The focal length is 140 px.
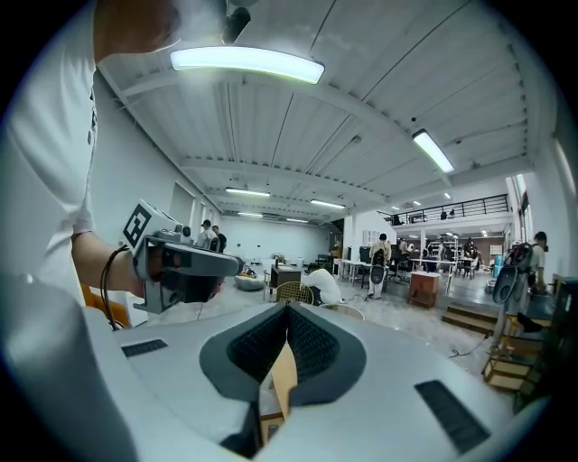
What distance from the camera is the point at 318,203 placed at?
398.2 centimetres

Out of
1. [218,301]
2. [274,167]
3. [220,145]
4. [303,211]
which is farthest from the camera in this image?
[303,211]

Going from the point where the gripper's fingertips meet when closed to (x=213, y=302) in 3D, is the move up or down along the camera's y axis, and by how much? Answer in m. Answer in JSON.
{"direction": "down", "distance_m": 1.289}

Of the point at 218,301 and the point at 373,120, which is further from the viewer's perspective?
the point at 218,301

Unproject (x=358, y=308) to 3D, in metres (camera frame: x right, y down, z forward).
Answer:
(1.472, 1.600, 2.532)

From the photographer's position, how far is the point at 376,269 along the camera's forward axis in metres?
3.040

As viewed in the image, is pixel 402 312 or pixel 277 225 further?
pixel 277 225

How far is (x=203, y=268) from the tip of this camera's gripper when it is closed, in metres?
0.121

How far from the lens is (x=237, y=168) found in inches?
100.99

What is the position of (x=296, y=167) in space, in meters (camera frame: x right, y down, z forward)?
(0.151, -1.434, 2.748)

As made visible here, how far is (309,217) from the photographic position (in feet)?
18.606

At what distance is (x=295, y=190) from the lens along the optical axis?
4.032 meters

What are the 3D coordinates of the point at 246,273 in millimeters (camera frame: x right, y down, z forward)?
(-1195, 1100, 3557)

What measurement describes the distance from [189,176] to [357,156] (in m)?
3.768

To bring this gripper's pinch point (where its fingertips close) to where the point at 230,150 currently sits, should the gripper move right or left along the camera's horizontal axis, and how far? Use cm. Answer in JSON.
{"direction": "left", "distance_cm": 108.9}

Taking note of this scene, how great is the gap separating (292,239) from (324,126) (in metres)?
4.597

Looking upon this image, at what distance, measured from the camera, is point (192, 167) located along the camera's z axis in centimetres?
232.6

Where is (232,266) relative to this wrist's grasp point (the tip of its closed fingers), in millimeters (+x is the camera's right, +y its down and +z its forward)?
(-72, -8, 70)

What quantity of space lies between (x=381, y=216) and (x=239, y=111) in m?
6.284

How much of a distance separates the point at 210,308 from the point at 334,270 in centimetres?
461.5

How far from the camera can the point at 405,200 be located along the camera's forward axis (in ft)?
9.913

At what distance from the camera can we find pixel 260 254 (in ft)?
18.197

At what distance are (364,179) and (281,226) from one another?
3.682 metres

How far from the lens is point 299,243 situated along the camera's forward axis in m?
5.886

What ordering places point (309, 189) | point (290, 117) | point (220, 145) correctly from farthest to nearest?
point (309, 189)
point (220, 145)
point (290, 117)

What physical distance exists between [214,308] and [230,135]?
117.01 inches
